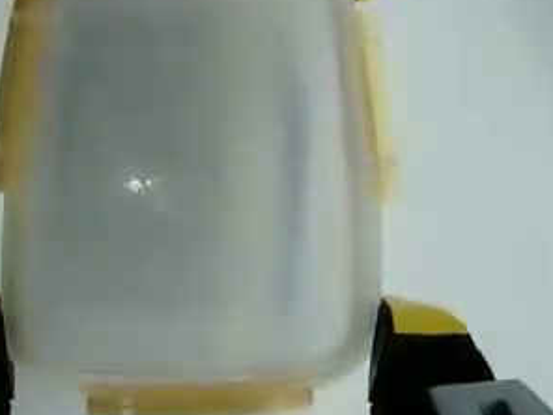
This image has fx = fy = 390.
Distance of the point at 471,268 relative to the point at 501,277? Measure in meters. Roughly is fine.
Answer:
approx. 0.03 m
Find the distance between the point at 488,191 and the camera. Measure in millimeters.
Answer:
approx. 230 mm
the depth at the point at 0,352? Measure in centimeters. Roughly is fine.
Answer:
approx. 7 cm
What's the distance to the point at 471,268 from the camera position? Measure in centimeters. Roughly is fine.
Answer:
approx. 22 cm
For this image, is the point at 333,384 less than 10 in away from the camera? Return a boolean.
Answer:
true
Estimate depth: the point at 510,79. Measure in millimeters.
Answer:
approx. 251 mm
